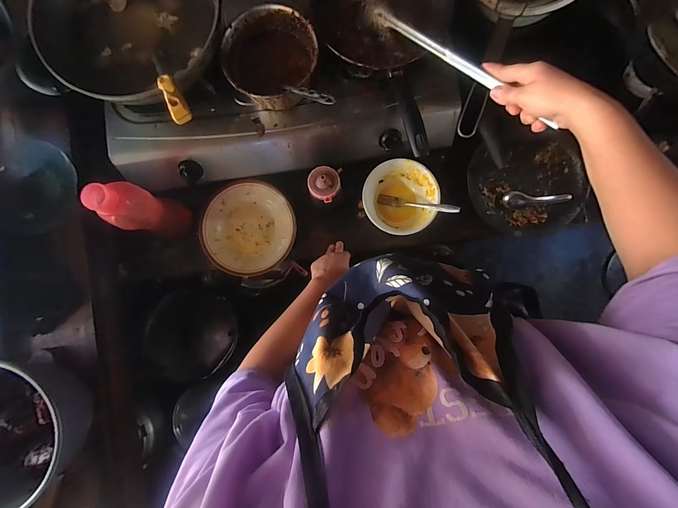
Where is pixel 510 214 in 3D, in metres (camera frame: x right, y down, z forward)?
(0.367, -0.086, 0.656)

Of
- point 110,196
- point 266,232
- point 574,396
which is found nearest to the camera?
point 574,396

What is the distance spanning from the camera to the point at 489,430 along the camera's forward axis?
211mm

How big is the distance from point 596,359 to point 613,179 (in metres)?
0.217

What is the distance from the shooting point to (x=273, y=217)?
2.260 ft

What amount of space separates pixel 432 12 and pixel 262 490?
0.735 metres

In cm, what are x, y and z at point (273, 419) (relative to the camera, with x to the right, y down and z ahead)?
(-5.6, 14.1, 26.1)

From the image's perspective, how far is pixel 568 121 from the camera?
0.363 meters

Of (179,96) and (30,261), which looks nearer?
(179,96)

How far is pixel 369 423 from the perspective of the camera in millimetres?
232

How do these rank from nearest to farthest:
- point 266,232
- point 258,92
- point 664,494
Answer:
point 664,494 < point 258,92 < point 266,232

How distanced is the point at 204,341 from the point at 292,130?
3.284 feet

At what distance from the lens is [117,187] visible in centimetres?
50.4

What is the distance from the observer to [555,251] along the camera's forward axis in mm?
1379

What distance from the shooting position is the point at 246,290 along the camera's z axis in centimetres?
125.8

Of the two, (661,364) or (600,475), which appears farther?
(661,364)

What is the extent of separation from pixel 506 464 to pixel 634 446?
6.9 cm

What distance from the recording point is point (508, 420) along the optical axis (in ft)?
0.701

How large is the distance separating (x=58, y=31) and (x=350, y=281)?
67.6 cm

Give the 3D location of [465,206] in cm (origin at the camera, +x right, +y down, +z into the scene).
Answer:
(27.6, -10.3, 66.9)

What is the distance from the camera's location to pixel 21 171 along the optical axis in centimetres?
61.0

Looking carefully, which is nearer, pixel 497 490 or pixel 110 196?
pixel 497 490

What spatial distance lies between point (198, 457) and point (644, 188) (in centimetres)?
51.6
